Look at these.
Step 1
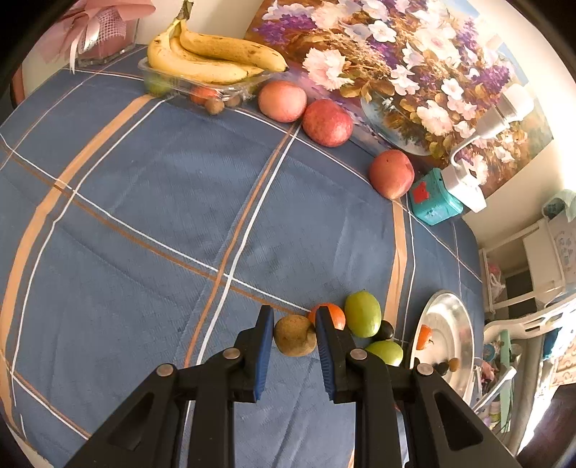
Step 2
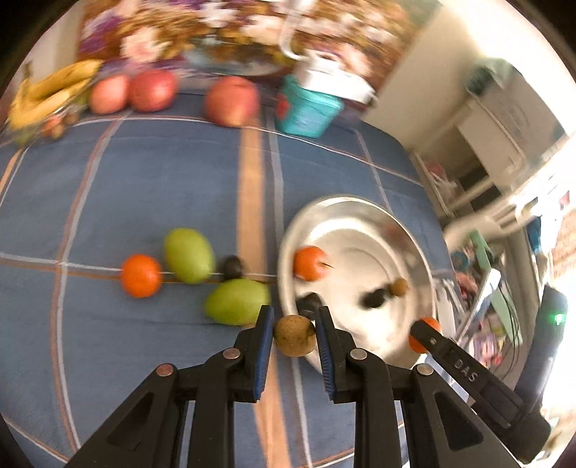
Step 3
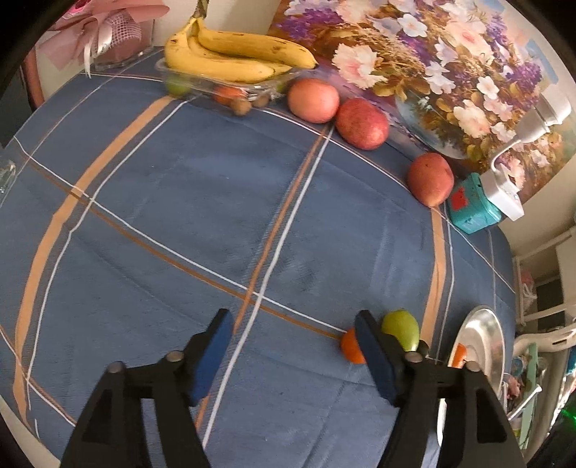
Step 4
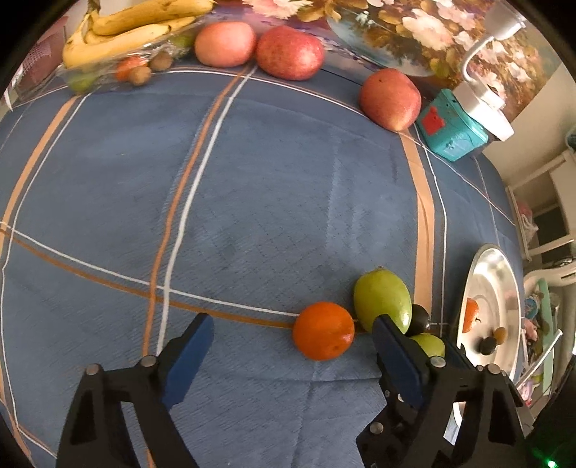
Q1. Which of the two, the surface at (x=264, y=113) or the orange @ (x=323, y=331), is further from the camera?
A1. surface at (x=264, y=113)

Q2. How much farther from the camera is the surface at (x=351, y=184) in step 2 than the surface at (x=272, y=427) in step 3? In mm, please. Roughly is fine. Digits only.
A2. 181

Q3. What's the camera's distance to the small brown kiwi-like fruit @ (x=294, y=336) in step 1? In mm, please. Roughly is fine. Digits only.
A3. 111

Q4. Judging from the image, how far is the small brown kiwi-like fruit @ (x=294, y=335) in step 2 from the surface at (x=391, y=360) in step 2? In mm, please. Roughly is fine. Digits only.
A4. 194

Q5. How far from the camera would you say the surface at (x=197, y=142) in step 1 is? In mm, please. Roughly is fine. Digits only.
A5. 226

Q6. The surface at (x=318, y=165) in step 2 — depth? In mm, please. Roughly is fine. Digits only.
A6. 311

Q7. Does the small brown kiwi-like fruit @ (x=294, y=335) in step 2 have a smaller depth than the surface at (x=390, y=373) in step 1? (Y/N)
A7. N

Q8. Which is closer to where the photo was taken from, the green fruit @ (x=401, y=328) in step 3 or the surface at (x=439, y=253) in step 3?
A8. green fruit @ (x=401, y=328) in step 3

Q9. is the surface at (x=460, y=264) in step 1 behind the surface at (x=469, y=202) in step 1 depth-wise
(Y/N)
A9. Y

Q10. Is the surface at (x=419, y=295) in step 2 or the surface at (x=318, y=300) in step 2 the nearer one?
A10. surface at (x=318, y=300) in step 2

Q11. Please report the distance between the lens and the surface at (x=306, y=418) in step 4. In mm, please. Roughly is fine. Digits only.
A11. 123

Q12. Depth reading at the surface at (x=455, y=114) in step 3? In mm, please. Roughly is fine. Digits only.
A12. 229

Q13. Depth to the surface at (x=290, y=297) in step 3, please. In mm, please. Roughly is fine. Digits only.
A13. 190

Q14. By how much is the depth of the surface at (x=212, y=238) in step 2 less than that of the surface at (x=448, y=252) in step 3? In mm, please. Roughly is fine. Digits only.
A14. 62

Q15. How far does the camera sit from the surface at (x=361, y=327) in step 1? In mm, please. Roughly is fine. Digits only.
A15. 210

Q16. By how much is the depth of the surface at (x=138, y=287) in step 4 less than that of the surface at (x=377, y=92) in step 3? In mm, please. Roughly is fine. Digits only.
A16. 143

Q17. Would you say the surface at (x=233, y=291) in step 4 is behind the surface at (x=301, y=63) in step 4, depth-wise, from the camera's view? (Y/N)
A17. N

